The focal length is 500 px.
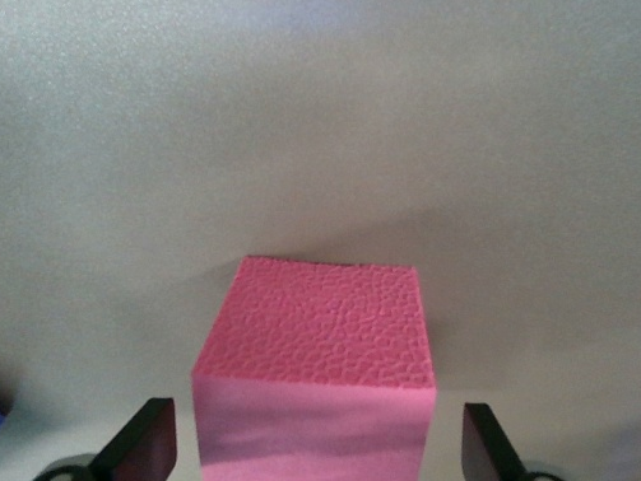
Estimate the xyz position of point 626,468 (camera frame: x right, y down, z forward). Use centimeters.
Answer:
(13.7, 10.2, 21.0)

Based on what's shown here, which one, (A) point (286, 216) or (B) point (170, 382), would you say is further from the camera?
(B) point (170, 382)

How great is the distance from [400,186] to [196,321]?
92mm

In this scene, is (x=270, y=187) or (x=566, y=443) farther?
(x=566, y=443)

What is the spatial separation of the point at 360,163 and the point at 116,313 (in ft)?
0.356

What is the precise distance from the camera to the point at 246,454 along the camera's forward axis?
13.4cm

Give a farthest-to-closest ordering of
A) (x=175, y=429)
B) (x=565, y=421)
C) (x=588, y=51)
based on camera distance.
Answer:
1. (x=565, y=421)
2. (x=175, y=429)
3. (x=588, y=51)

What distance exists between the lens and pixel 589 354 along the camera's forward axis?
18.2 cm

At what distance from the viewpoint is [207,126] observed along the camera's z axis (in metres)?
0.152

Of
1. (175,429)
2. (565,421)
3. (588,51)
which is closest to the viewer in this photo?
(588,51)

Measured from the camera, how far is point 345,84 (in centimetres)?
14.3

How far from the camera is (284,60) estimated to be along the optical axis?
141 millimetres

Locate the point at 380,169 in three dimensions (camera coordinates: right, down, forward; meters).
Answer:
(0.019, -0.022, 0.155)

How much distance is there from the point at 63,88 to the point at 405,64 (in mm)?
101

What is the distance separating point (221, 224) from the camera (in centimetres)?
16.8

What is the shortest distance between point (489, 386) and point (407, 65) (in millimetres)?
128

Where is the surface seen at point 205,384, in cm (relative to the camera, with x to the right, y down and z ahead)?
(-2.8, 3.6, 12.3)

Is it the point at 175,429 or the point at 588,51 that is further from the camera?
the point at 175,429

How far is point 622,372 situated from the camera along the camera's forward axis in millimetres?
185

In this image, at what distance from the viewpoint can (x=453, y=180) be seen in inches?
6.07

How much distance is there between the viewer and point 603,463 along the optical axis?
0.210m

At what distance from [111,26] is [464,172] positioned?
0.364 feet

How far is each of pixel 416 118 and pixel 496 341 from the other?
9.1 centimetres
